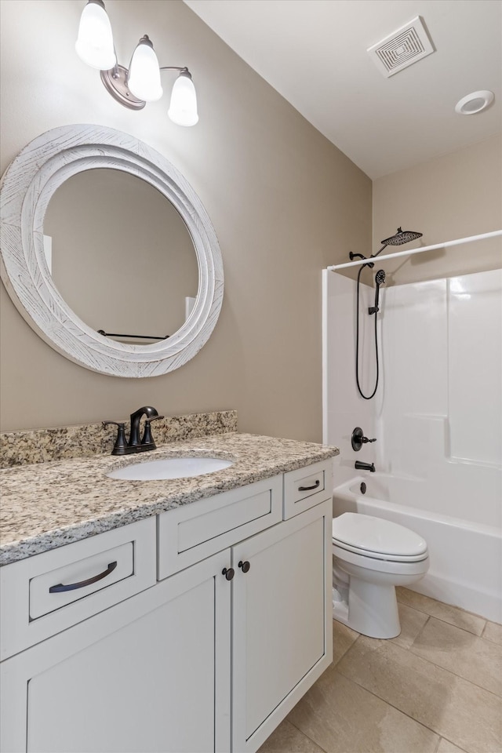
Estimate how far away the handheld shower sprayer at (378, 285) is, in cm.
271.9
